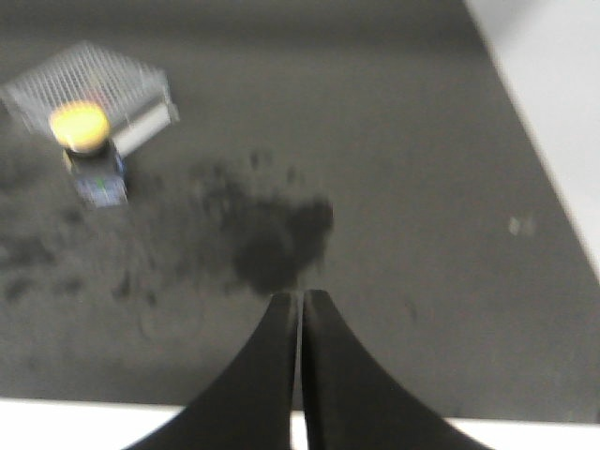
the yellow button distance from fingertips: 28.9 cm
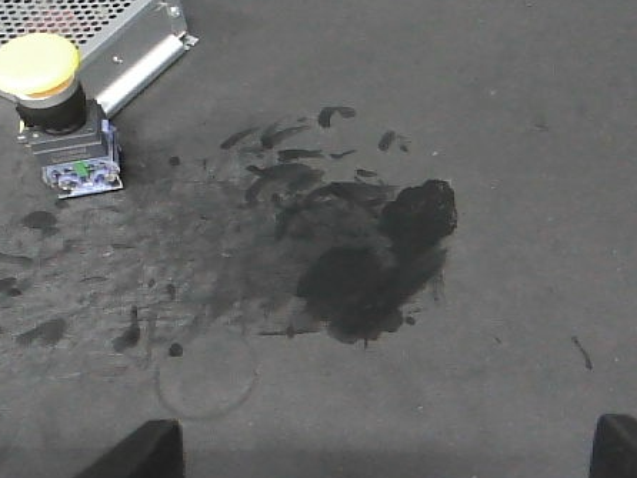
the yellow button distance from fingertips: 28.6 cm
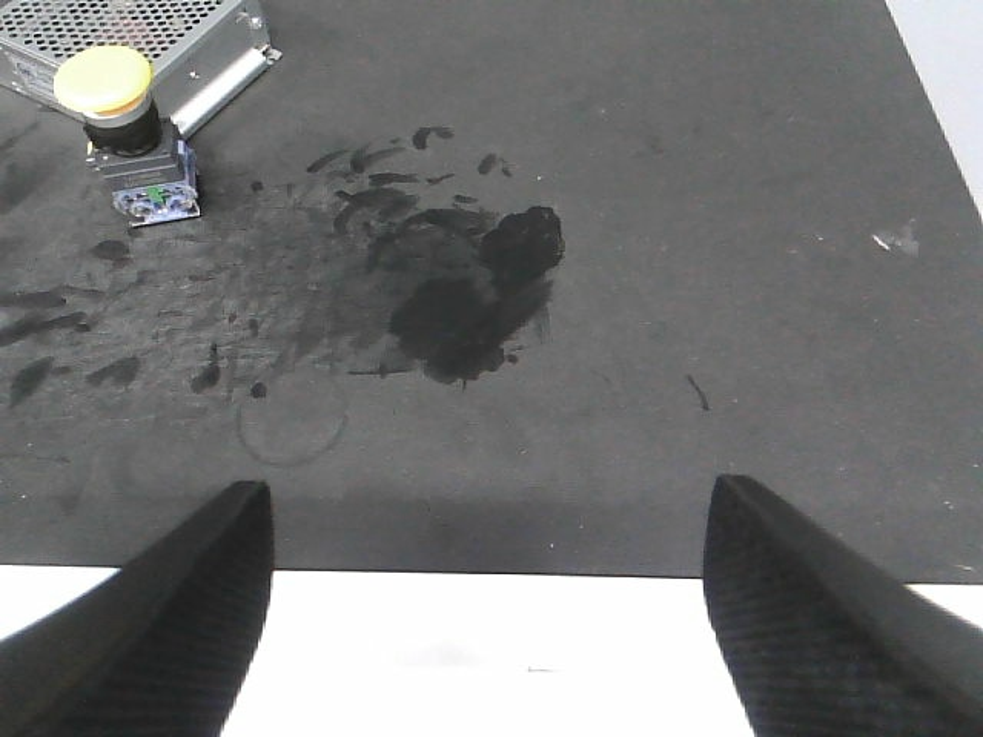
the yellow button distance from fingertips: 28.6 cm
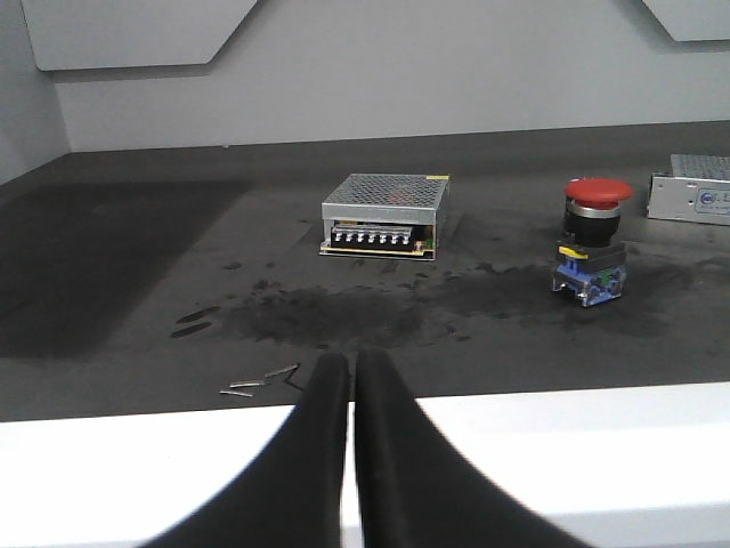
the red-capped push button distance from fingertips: 27.8 cm
